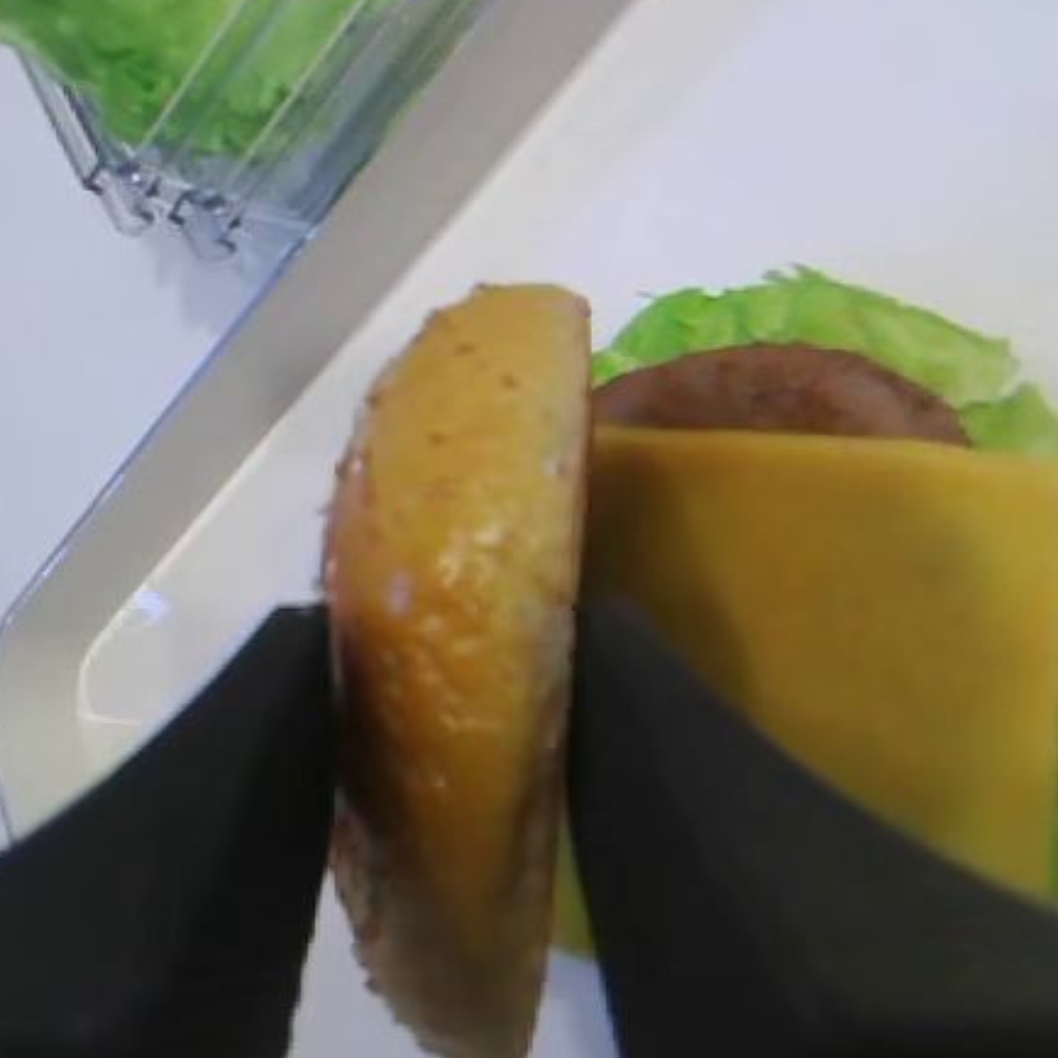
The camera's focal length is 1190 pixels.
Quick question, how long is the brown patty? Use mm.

Roughly 48 mm at its longest.

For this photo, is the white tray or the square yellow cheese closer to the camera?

Going with the square yellow cheese.

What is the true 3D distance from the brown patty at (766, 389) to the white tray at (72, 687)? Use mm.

Just about 247 mm.

